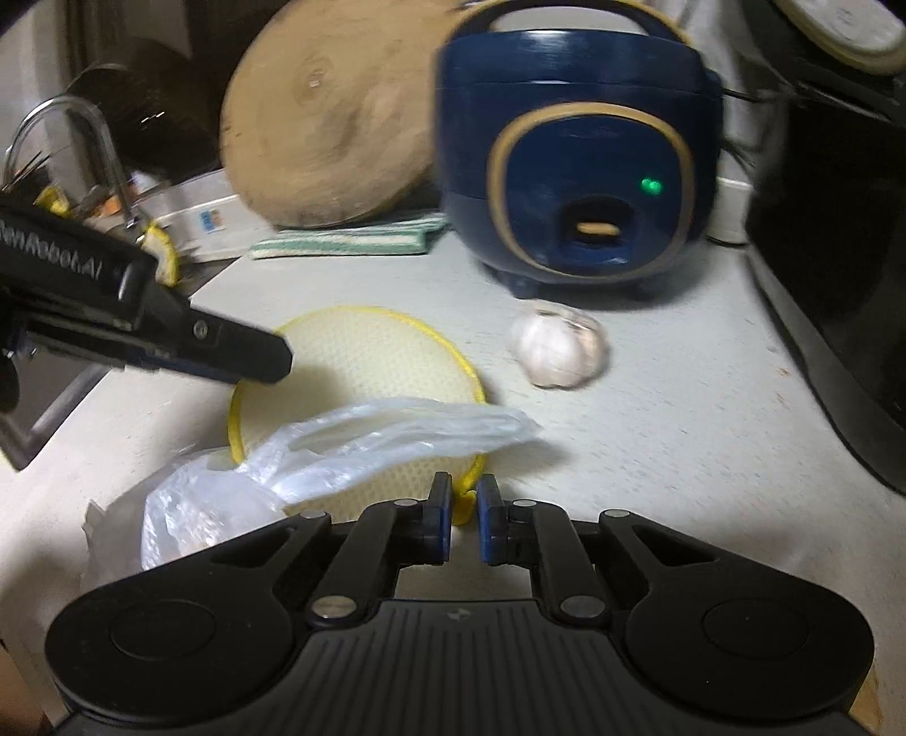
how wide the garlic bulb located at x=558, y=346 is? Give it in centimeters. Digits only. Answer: 5.2
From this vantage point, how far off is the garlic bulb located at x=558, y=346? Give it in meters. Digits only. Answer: 0.209
